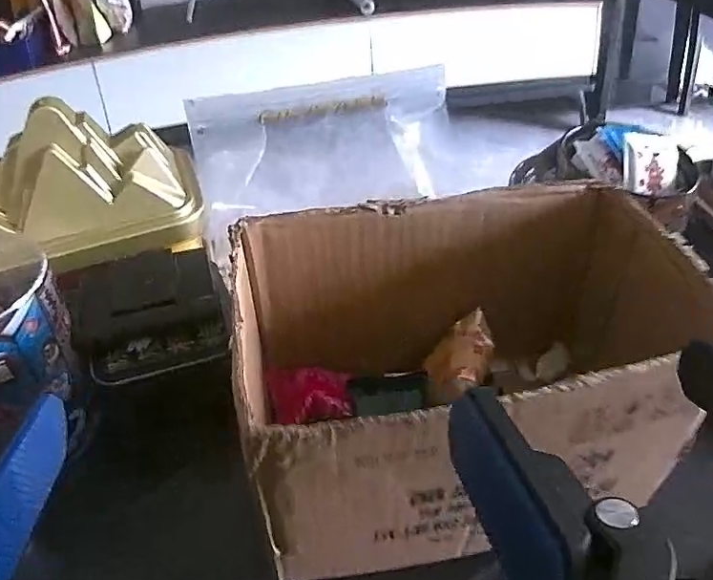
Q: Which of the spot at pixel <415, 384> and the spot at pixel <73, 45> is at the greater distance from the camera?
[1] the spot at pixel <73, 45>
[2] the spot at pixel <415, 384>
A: 1
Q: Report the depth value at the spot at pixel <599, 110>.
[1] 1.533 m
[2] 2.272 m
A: 1
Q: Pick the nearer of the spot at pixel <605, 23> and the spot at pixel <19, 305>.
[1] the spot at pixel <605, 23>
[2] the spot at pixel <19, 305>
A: 2
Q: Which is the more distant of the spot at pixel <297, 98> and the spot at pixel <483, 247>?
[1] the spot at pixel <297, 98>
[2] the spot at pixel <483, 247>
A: 1
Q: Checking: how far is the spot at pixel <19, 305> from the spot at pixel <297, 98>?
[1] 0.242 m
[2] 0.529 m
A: 1
